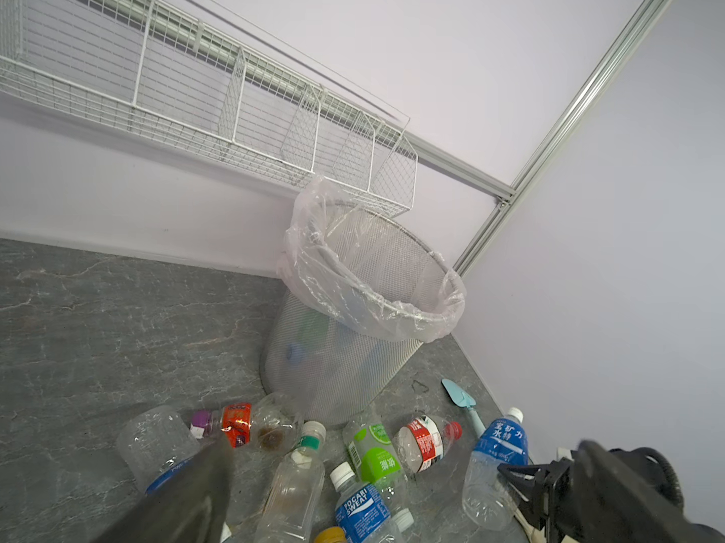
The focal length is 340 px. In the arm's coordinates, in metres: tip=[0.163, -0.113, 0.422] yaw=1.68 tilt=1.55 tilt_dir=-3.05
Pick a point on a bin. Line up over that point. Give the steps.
Bin: at (338, 360)
Where the gripper would land: below the picture
Offset right in the picture ~ 0.061 m
Offset up in the picture ~ 0.312 m
Picture right, in the arm's axes = (cos(yaw), sin(yaw)) = (cos(1.68), sin(1.68)) = (-0.109, 0.994)
Picture up, in the arm's axes = (-sin(yaw), cos(yaw)) = (-0.994, -0.109)
Move = offset right * picture right + offset up * picture up = 0.061 * (-0.109, 0.994) + 0.312 * (-0.994, -0.109) = (-0.317, 0.027) m
New position = tip + move = (0.163, -0.113) + (-0.317, 0.027) = (-0.154, -0.086) m
Length of the move = sqrt((-0.317)**2 + 0.027**2) = 0.318 m
Lined up to begin with (within 0.02 m)? 0.318 >= 0.02, so no
